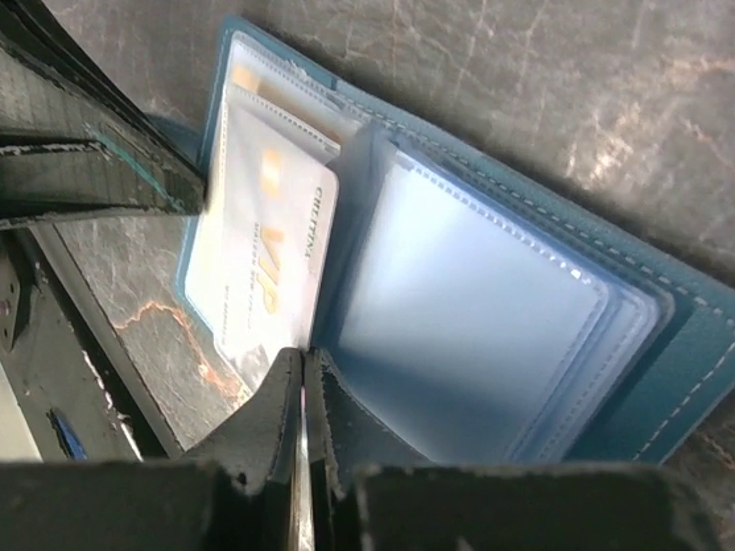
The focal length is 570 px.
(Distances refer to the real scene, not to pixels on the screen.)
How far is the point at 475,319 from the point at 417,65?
2.42 inches

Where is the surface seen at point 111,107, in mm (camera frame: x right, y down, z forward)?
(-76, -50, 164)

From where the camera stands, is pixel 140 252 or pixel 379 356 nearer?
pixel 379 356

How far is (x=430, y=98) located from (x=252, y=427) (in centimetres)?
8.7

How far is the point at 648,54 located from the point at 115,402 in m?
0.261

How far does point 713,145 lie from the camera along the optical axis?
10.2cm

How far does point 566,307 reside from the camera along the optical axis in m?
0.109

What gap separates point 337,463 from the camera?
7.4 centimetres

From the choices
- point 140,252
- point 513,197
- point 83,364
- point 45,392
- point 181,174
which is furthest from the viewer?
point 45,392

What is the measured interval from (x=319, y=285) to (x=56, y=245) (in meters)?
0.232

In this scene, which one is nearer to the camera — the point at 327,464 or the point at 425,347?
the point at 327,464

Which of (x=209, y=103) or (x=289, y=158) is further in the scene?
(x=209, y=103)

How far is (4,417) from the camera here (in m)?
0.398

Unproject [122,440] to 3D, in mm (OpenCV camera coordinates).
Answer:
(-121, 82, 268)

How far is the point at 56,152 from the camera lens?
6.52 inches

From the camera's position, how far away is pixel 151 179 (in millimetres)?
176

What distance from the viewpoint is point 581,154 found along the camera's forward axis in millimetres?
116

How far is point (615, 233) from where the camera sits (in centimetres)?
10.9

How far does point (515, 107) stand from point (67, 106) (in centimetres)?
12.4

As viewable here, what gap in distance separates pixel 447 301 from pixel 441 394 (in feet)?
0.071

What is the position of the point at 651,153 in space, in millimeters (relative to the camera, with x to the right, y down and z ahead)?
(50, -22, 108)

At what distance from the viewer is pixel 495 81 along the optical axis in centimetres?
12.5

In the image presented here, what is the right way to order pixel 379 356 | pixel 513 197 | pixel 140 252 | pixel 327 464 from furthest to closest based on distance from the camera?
pixel 140 252 → pixel 379 356 → pixel 513 197 → pixel 327 464
